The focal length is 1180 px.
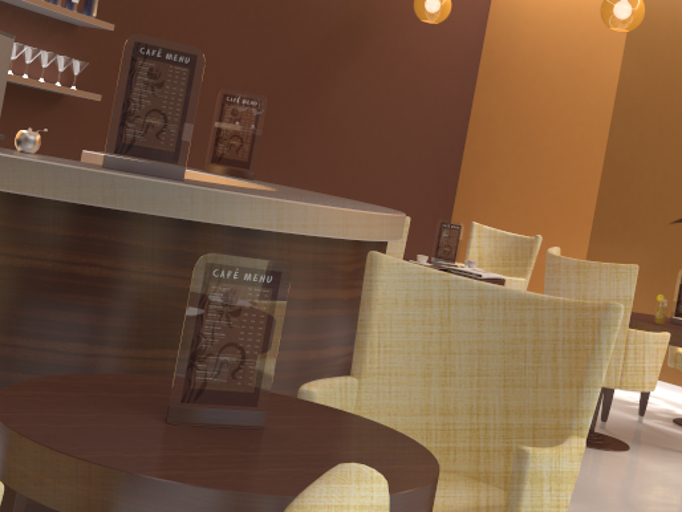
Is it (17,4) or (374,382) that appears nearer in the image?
(374,382)

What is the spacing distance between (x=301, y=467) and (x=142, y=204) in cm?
140

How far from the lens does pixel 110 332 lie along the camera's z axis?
342 centimetres

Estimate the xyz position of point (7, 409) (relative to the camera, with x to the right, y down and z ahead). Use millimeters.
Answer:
(-607, 277, 2214)

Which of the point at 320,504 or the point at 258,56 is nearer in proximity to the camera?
the point at 320,504

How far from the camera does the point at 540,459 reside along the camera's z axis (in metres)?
2.67

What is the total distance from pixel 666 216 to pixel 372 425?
675cm

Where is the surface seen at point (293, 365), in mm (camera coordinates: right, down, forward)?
(-151, 354, 3876)

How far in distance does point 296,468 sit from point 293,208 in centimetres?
161

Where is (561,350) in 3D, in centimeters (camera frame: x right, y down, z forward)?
(58, 25, 309)

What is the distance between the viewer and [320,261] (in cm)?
389

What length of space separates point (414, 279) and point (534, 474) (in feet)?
2.54

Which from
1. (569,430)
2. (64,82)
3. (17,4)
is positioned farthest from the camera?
(64,82)

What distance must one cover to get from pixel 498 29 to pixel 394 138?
1.45m

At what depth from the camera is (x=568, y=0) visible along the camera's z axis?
9.73 meters

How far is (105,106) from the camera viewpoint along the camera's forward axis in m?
7.43

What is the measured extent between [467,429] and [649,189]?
6199mm

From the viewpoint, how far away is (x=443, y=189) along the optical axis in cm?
1037

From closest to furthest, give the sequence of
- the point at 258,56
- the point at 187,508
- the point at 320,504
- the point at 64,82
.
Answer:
the point at 320,504
the point at 187,508
the point at 64,82
the point at 258,56

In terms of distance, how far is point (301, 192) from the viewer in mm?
4947

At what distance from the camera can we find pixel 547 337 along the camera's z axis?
3.14 m

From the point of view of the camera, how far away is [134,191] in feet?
11.0

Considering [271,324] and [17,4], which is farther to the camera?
[17,4]
